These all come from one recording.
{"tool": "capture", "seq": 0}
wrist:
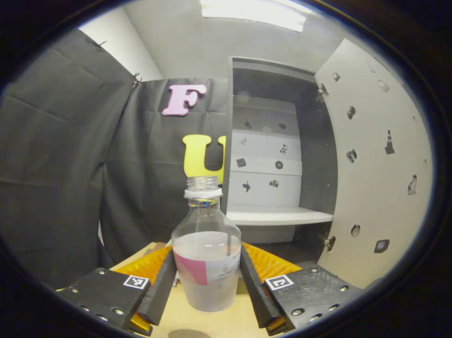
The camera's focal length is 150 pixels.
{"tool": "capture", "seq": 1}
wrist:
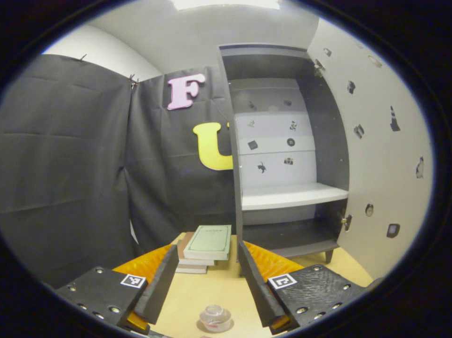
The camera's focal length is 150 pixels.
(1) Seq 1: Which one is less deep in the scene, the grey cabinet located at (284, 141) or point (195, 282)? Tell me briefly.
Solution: Point (195, 282), I think.
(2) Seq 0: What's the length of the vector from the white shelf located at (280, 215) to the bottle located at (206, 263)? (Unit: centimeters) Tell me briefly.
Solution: Just about 40.8 centimetres.
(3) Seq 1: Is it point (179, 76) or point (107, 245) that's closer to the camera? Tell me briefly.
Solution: That would be point (107, 245).
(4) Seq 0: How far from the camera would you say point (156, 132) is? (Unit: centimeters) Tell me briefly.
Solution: That's 83.2 centimetres.
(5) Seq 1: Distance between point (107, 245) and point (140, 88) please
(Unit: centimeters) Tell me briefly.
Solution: It's about 132.7 centimetres.
